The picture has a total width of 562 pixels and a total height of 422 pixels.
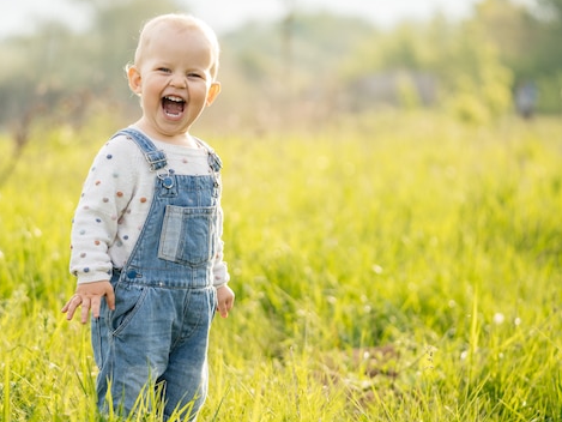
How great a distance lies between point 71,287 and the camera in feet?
10.8

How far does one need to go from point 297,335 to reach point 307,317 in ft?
0.79

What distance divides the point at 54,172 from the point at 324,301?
320 centimetres

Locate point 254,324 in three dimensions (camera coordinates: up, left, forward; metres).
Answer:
(-0.54, 0.13, 3.38)

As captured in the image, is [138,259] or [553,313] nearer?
[138,259]

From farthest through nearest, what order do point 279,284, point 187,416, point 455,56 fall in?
1. point 455,56
2. point 279,284
3. point 187,416

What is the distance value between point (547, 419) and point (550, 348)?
16.6 inches

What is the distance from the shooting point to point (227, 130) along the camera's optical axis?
831 centimetres

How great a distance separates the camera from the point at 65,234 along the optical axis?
383 centimetres

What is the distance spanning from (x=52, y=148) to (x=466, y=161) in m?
4.30

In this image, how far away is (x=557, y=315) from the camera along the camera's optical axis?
3413 mm

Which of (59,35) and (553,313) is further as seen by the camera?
(59,35)

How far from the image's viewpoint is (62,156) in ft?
22.9

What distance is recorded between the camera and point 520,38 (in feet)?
106

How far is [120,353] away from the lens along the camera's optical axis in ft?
6.78

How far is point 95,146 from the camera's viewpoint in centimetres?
739

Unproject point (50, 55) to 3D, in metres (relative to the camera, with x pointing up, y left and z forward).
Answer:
(1.26, 1.87, 5.75)

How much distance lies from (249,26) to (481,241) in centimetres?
6481

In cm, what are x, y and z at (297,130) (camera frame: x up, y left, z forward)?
(129, -27, 1130)

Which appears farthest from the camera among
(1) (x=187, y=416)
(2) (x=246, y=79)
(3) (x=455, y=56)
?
(3) (x=455, y=56)

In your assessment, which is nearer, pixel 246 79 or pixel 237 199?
pixel 237 199

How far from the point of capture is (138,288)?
2053 millimetres

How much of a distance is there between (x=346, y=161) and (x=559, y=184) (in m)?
2.27
